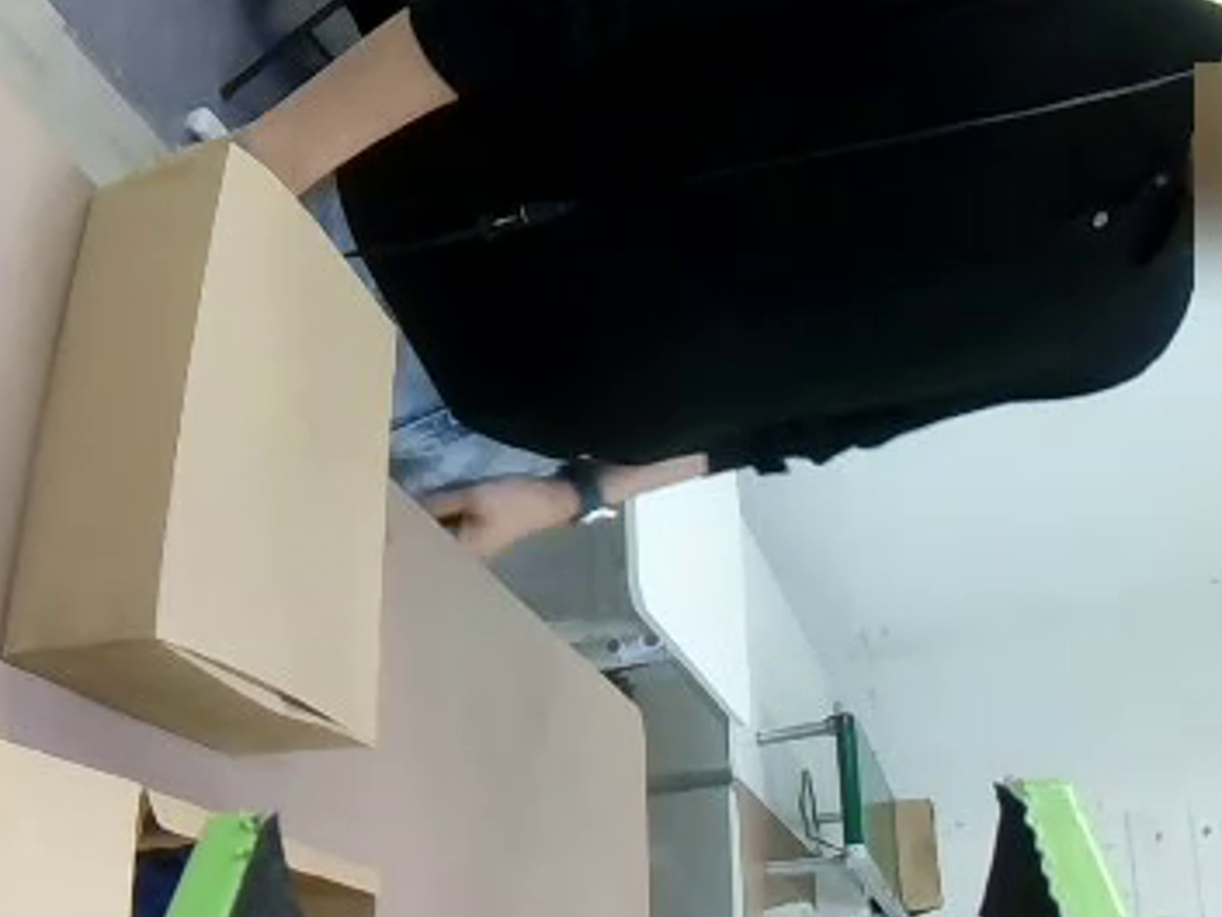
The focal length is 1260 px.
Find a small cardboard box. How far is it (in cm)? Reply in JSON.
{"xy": [203, 522], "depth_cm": 48.9}
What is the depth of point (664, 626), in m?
1.551
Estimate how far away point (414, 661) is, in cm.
84.6
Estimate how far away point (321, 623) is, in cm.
56.7
